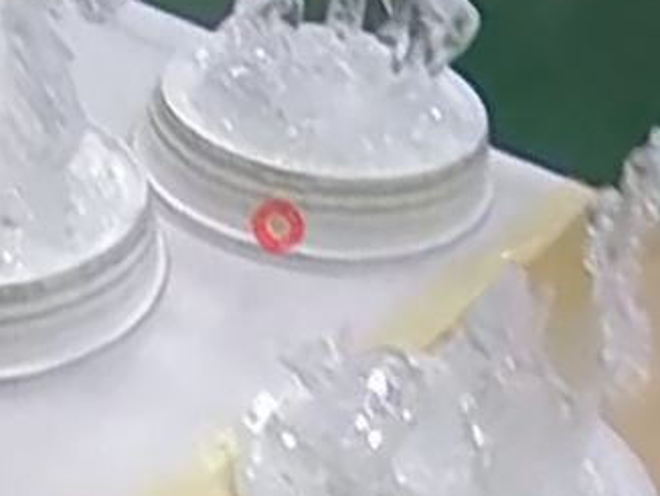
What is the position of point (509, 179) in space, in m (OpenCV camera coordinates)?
(0.079, -0.030, 0.622)

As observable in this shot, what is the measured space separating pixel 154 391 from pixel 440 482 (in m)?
0.13

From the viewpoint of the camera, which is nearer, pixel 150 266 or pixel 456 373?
pixel 456 373

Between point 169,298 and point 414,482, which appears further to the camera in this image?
point 169,298

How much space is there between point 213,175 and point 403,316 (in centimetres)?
9.4

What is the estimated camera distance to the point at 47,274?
0.46 metres

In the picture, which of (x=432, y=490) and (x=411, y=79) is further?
(x=411, y=79)

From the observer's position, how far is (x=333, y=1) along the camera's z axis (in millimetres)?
621

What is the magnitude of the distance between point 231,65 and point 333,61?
0.154ft

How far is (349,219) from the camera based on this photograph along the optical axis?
1.779 ft

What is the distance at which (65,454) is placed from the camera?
1.724 ft

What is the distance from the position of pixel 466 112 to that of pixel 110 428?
0.21 metres

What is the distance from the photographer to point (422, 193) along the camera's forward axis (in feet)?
1.79

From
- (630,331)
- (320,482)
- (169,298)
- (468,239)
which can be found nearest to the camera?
(630,331)

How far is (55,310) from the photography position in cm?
46.7

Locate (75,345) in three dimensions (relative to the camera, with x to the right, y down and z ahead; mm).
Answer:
(-86, 33, 473)

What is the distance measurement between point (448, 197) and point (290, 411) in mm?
140

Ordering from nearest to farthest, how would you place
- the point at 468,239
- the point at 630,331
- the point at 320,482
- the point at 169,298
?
the point at 630,331
the point at 320,482
the point at 169,298
the point at 468,239

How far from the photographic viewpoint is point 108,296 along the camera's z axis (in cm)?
48.5

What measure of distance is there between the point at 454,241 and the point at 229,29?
0.443ft

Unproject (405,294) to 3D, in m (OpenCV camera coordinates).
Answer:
(0.030, 0.018, 0.552)

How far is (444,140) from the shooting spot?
57.9 centimetres

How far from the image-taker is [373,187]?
538 mm
